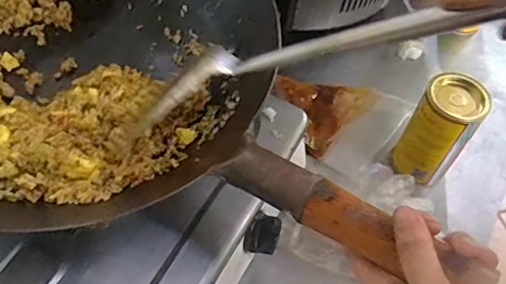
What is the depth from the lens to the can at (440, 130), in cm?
62.7
